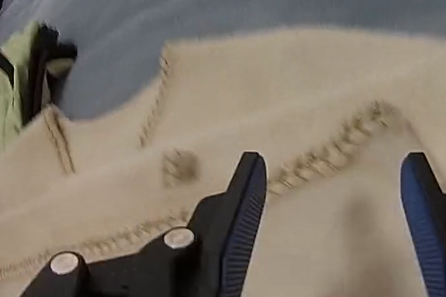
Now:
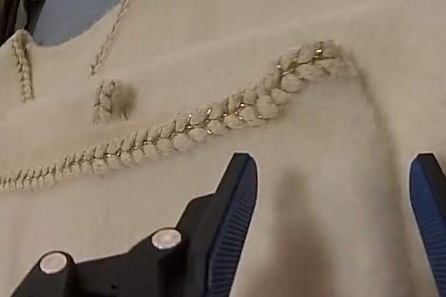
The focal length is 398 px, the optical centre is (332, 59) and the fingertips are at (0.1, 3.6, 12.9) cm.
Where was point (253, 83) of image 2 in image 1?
[322, 140]
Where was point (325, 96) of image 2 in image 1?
[385, 144]
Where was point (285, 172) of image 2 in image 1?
[358, 210]
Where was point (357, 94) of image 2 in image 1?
[409, 140]
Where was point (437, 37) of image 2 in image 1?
out of view
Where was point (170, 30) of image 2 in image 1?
[221, 101]
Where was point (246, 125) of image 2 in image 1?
[321, 175]
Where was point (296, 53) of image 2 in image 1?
[357, 112]
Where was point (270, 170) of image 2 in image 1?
[345, 209]
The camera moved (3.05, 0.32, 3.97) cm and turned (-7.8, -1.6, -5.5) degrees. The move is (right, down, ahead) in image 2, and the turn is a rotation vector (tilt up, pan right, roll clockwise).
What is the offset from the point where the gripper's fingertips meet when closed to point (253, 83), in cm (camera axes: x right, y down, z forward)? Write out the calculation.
Match in image 1: (322, 140)
Lens distortion: small
Corrected for the turn = (322, 140) rotated by (7.8, 1.6, 5.5) degrees = (328, 84)
Shift in x = 328 − 253 = 75 px
Pixels from centre = 328 − 332 = -4 px
Depth = (focal length × move right − pixels from centre × move ahead) / shift = (398 × 3.05 − (-4) × 3.97) / 75 = (1213.9 − (-15.88)) / 75 = 1229.78 / 75 = 16.4 cm
Right of the camera = (x − centre x) × depth / focal length = (253 − 332) × 16.4 / 398 = -3.3 cm
Down from the camera = (y − centre y) × depth / focal length = (83 − 59) × 16.4 / 398 = 1.0 cm
Offset = (right, down, depth) − fingertips = (-3.3, 1.0, 16.4) − (0.1, 3.6, 12.9) = (-3.4, -2.6, 3.5) cm
If I closed now, would that point be between the fingertips? no
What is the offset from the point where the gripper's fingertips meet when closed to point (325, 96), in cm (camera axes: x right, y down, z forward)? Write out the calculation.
Match in image 1: (385, 144)
Lens distortion: small
Corrected for the turn = (385, 144) rotated by (7.8, 1.6, 5.5) degrees = (389, 94)
Shift in x = 389 − 325 = 64 px
Pixels from centre = 389 − 332 = 57 px
Depth = (focal length × move right − pixels from centre × move ahead) / shift = (398 × 3.05 − 57 × 3.97) / 64 = (1213.9 − 226.29) / 64 = 987.61 / 64 = 15.4 cm
Right of the camera = (x − centre x) × depth / focal length = (325 − 332) × 15.4 / 398 = -0.3 cm
Down from the camera = (y − centre y) × depth / focal length = (96 − 59) × 15.4 / 398 = 1.4 cm
Offset = (right, down, depth) − fingertips = (-0.3, 1.4, 15.4) − (0.1, 3.6, 12.9) = (-0.4, -2.2, 2.5) cm
If I closed now, would that point be between the fingertips? no
